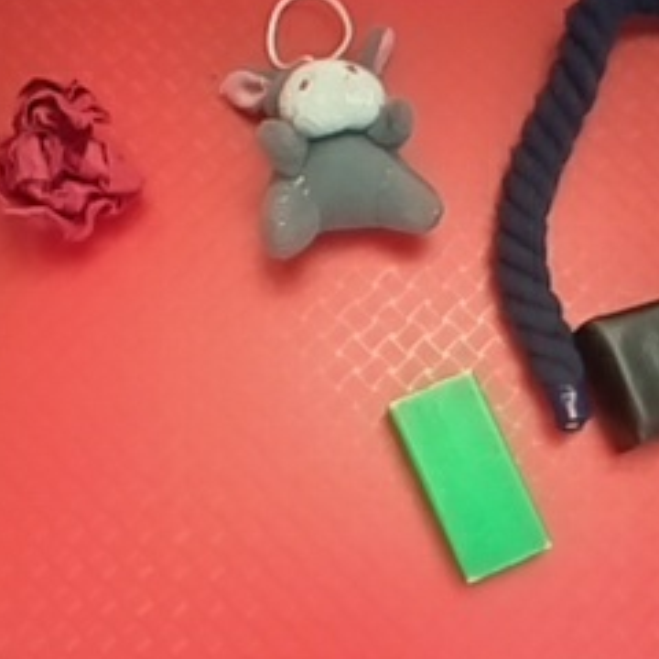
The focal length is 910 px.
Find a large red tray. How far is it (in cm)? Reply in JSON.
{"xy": [97, 583], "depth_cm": 29.4}
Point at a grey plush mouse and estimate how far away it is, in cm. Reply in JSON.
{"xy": [336, 157], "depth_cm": 27.8}
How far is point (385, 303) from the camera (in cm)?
30.5
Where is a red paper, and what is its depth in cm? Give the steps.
Position in the image: (59, 160)
Opposite edges: (10, 129), (136, 202)
Size in the image = √((136 − 10)² + (202 − 129)²) = 146 px
Real size ≈ 4.3 cm
Depth = focal length × real size / size in the image = 910 × 4.3 / 146 = 26.8 cm
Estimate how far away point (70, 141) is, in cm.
27.6
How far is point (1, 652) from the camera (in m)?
0.291
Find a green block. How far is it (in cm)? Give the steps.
Position in the image: (470, 481)
Opposite edges: (428, 388), (512, 567)
Size in the image = √((512 − 428)² + (567 − 388)²) = 198 px
Real size ≈ 6.2 cm
Depth = focal length × real size / size in the image = 910 × 6.2 / 198 = 28.5 cm
